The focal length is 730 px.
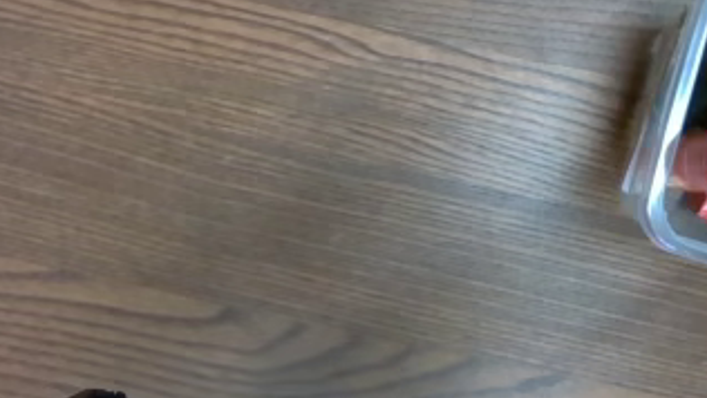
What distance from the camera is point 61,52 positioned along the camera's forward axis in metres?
0.413

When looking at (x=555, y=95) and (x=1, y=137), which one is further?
(x=1, y=137)

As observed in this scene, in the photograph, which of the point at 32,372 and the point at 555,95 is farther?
the point at 32,372

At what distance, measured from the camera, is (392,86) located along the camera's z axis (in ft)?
1.285

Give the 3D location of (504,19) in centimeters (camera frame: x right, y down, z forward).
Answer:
(8.2, -9.8, 38.3)

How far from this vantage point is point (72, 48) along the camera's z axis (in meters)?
0.412

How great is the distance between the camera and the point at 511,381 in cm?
38.8

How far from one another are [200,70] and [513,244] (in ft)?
0.629

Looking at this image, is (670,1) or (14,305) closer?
(670,1)

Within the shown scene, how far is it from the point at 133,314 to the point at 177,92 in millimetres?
120

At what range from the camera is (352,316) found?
0.398 m

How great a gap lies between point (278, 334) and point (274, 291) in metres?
0.023

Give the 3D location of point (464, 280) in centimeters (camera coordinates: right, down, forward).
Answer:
(6.1, 4.4, 39.0)

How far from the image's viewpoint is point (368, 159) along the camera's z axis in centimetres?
39.4

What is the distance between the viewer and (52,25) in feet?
1.355

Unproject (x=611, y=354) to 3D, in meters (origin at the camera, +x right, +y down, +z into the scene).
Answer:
(0.141, 0.085, 0.381)

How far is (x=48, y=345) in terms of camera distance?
41.8 cm

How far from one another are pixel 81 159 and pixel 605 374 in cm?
30.3

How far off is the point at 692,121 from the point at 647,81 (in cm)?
7.1

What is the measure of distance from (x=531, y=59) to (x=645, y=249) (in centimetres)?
12.1

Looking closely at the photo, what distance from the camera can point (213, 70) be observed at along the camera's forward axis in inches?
15.87
